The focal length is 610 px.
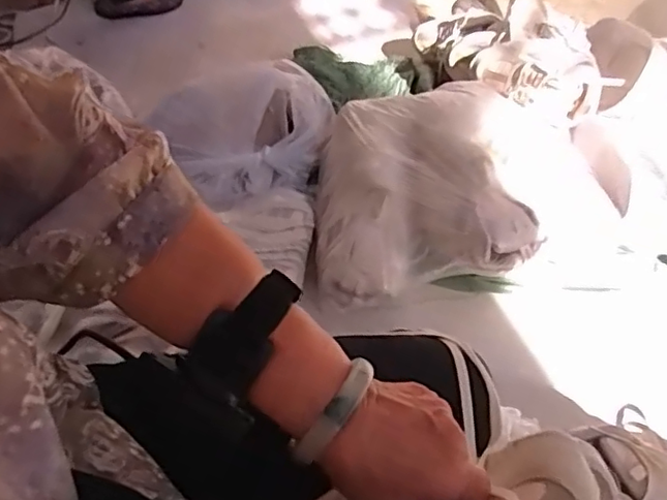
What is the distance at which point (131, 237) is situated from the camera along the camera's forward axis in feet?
0.935

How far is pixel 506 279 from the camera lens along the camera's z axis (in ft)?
3.201

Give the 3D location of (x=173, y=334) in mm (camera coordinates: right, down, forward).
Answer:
(-85, 45, 320)

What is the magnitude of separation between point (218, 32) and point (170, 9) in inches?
6.78

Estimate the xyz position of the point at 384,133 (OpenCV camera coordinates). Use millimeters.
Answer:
(81, -187, 973)

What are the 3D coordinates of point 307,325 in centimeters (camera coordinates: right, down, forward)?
(-1.4, 4.1, 32.3)

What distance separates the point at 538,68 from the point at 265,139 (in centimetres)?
48.3

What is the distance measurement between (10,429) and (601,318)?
95.6 centimetres

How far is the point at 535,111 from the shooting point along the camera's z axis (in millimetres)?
1076

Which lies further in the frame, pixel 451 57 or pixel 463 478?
pixel 451 57

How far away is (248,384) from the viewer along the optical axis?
1.047 ft

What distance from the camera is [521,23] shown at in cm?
108.8

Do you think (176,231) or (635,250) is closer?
(176,231)

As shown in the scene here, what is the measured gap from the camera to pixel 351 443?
315 mm

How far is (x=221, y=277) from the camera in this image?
30.1 centimetres

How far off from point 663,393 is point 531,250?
32.5cm

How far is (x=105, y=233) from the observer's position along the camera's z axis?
28.3cm

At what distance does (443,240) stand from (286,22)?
0.929 meters

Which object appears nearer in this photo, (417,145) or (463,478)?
(463,478)

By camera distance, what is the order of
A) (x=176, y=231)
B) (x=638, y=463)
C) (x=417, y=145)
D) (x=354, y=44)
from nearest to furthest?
(x=176, y=231) → (x=638, y=463) → (x=417, y=145) → (x=354, y=44)

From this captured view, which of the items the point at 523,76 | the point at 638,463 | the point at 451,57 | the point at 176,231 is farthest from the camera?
the point at 451,57

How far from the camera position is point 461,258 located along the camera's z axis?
2.974 feet

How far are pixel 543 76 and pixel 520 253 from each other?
13.90 inches
